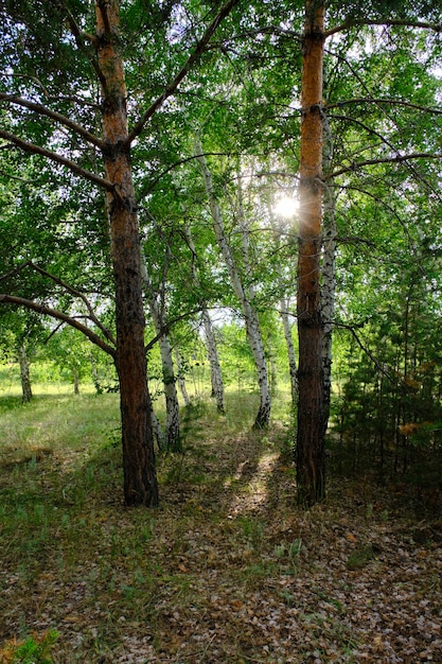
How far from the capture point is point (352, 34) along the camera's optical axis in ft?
23.0

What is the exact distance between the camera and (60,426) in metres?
12.9

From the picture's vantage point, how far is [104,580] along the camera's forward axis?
4641 mm

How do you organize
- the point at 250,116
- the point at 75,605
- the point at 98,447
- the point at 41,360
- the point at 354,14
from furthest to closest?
the point at 41,360 > the point at 98,447 > the point at 250,116 > the point at 354,14 > the point at 75,605

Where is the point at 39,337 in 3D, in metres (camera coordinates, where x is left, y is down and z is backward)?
(3.60, 0.12, -7.74)

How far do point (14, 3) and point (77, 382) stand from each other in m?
25.0

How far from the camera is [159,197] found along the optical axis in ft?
29.5

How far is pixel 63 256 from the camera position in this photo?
29.8 feet

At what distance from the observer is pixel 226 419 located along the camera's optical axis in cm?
1345

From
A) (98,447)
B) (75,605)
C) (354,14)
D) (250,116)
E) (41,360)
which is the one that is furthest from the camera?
(41,360)

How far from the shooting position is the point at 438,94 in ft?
33.6

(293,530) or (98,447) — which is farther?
(98,447)

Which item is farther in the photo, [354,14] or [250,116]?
[250,116]

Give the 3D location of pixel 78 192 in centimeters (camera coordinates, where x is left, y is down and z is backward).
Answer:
(294, -288, -806)

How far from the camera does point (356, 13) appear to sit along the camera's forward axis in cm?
508

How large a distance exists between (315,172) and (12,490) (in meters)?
7.76

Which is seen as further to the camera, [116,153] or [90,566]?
[116,153]

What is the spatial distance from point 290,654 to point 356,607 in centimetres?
100

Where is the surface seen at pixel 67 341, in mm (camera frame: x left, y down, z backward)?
(7992, 468, -20281)

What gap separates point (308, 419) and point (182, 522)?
2.52 m

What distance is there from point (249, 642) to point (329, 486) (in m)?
3.67

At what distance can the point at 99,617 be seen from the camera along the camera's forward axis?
4.04 metres

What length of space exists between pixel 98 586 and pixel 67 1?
7.81 m
